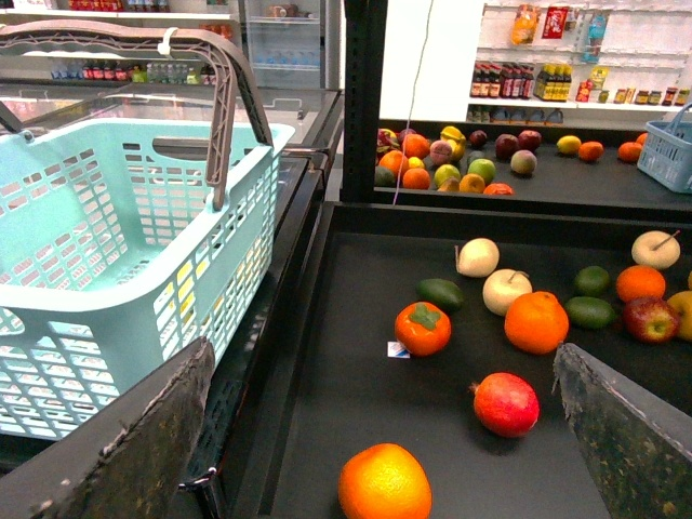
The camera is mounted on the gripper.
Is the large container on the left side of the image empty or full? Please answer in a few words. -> It is empty.
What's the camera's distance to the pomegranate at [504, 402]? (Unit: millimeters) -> 535 mm from the camera.
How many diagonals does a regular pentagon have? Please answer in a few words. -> Five diagonals
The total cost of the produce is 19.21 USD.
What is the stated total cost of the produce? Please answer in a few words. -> 19.21 USD
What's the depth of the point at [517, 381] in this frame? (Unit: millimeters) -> It's 555 mm away.
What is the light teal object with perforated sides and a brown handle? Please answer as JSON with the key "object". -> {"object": "shopping basket"}
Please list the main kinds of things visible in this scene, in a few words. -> Fruit, baskets, bottles, jars, shelves, gripper fingers
